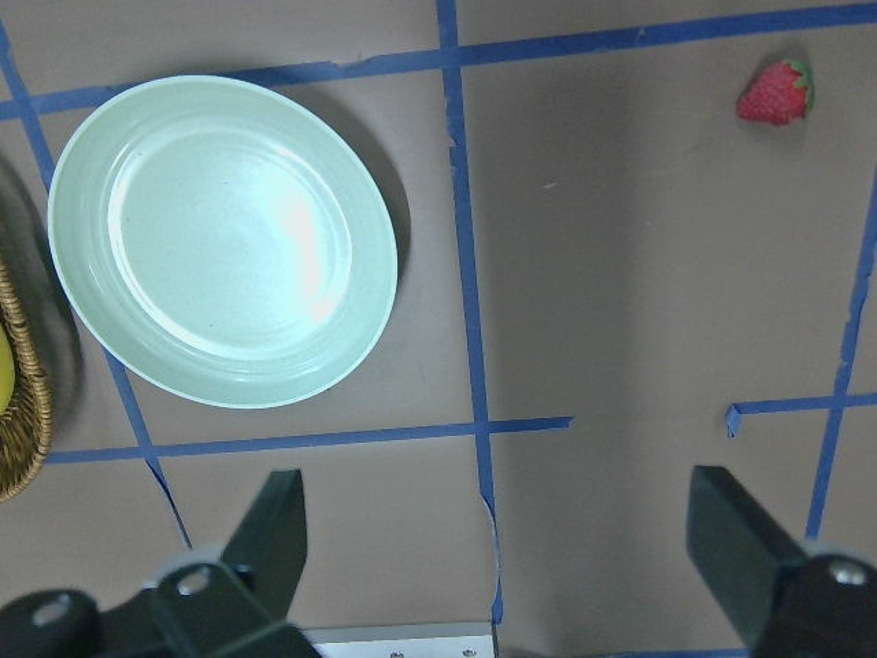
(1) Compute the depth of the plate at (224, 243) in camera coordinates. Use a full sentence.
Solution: Relative to the camera, the plate sits at a depth of 37.7 cm.
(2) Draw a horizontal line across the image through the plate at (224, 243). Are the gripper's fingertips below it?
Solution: Yes.
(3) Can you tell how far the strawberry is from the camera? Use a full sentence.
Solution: From the look of it, the strawberry is 31.8 cm from the camera.
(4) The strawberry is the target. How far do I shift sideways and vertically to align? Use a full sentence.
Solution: The gripper is lined up with the strawberry once it moves 14.8 cm to the right and 11.6 cm up.
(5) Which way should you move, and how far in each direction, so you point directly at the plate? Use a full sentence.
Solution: Aiming the tool tip at the plate without moving forward requires 14.9 cm to the left and 4.2 cm up.
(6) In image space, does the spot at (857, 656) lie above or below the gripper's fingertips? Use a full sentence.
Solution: In the image, the spot at (857, 656) is below the gripper's fingertips.
